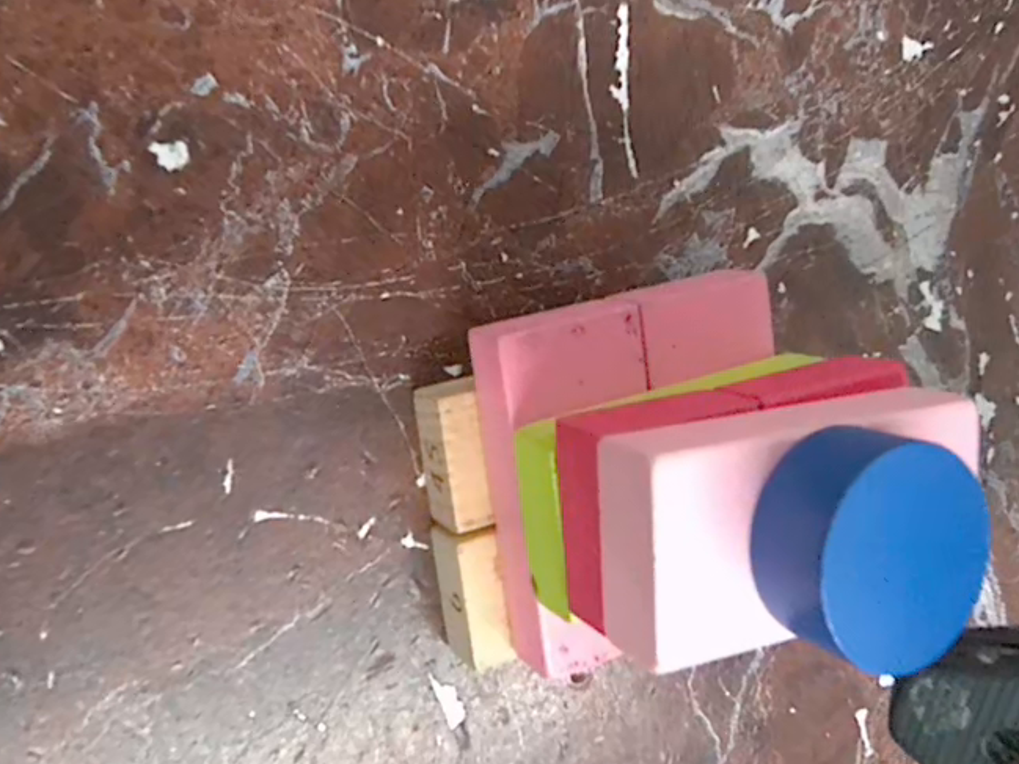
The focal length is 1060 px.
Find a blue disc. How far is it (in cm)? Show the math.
Location: (875, 540)
Edge pixels: (753, 518), (982, 580)
Size in the image = √((982 - 753)² + (580 - 518)²) = 237 px
Real size ≈ 3.3 cm
Depth = focal length × real size / size in the image = 1060 × 3.3 / 237 = 14.8 cm
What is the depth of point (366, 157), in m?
0.198
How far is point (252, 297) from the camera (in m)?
0.192
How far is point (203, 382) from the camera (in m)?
0.190
